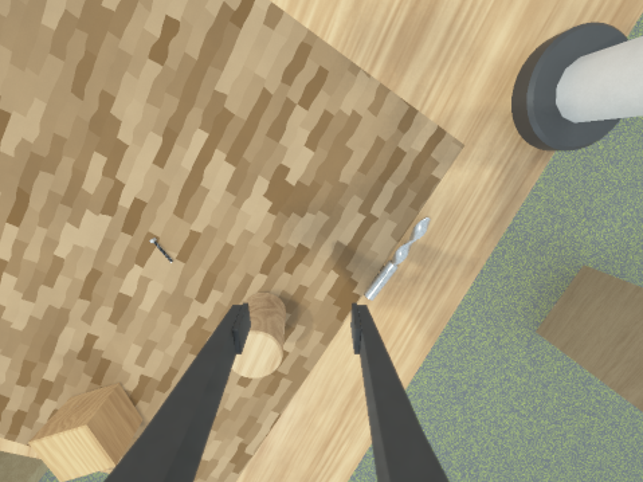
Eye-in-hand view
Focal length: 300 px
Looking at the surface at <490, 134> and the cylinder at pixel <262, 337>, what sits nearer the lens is the cylinder at pixel <262, 337>.
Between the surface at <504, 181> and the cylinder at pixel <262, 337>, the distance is 24.5 centimetres.
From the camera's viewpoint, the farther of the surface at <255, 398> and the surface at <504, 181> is the surface at <255, 398>.
